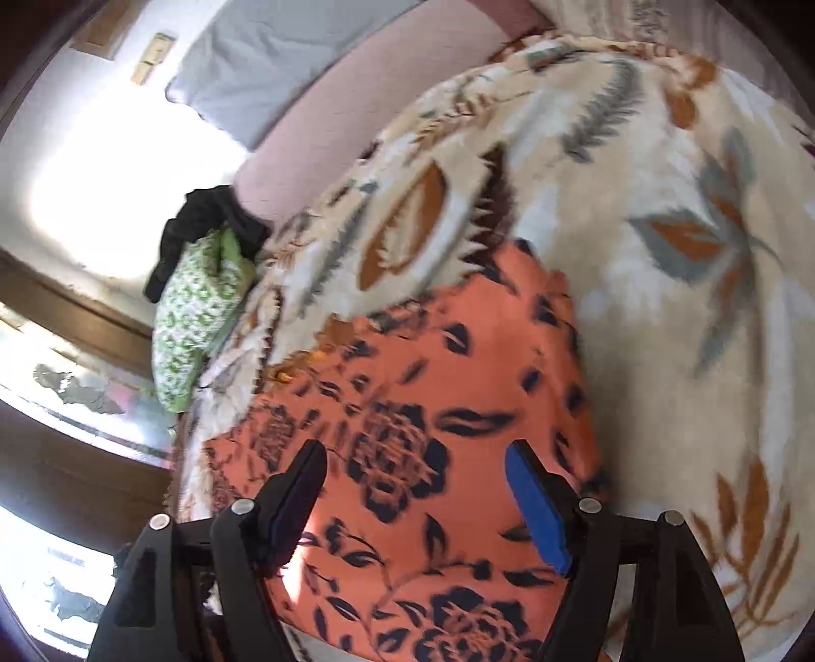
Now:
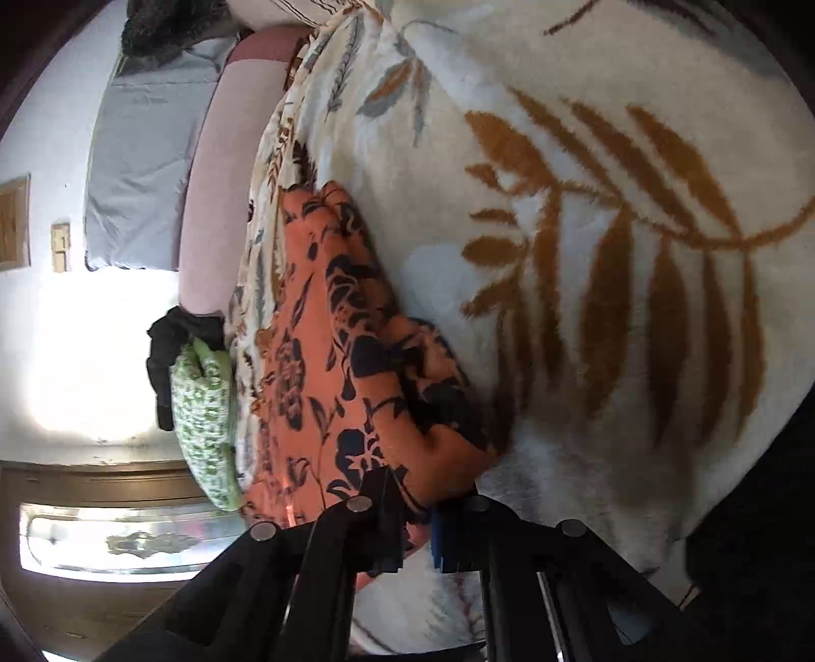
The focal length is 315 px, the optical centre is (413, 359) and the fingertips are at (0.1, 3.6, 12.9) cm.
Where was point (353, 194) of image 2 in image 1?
[582, 318]
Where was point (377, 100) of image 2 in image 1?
[660, 236]
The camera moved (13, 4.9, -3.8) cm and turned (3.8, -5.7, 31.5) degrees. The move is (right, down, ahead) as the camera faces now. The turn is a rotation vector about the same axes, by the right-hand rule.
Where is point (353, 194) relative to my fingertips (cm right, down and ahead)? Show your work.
Match in image 1: (582, 318)
Lens distortion: too large to triangulate
Depth ≈ 19.1 cm
Right of the camera ≈ -4.1 cm
Down from the camera ≈ -11.3 cm
From the fingertips = (right, down, depth) - fingertips = (-4.1, -11.3, 19.1) - (0.1, 3.6, 12.9) = (-4.2, -14.9, 6.2) cm
Between the fingers? no
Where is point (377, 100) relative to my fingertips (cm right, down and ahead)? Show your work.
Match in image 1: (660, 236)
Lens distortion: too large to triangulate
Depth ≈ 16.6 cm
Right of the camera ≈ -2.6 cm
Down from the camera ≈ -18.5 cm
From the fingertips = (right, down, depth) - fingertips = (-2.6, -18.5, 16.6) - (0.1, 3.6, 12.9) = (-2.7, -22.1, 3.7) cm
Between the fingers? no
